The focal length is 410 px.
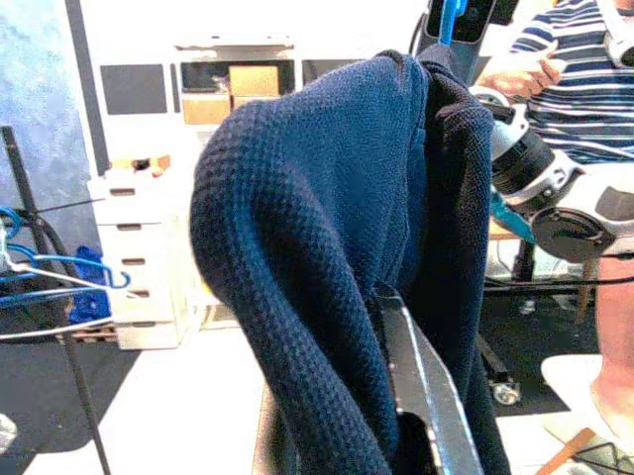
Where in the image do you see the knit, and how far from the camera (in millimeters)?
(298, 248), 61 millimeters

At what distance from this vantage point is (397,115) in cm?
10.5

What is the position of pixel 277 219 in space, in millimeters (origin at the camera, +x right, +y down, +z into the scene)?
(-6, -3, 60)

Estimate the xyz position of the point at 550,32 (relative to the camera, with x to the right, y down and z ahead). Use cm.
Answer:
(59.5, -53.1, 103.7)

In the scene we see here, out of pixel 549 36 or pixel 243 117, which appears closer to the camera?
pixel 243 117

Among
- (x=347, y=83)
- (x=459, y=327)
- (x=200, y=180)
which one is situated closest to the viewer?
(x=200, y=180)

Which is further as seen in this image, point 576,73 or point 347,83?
point 576,73

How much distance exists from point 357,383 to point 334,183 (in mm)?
36

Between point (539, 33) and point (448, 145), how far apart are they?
1176 millimetres

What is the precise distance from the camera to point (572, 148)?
1.088 m

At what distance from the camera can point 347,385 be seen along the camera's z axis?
0.206ft

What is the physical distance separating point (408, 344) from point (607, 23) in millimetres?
1239

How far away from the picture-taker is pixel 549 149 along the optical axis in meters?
0.350

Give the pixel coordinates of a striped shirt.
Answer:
(570, 59)

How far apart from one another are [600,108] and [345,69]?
1225mm

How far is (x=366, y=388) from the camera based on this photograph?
0.206 feet

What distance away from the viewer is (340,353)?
2.49 inches

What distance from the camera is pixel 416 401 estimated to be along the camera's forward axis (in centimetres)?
6.3

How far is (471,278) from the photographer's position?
0.116 metres
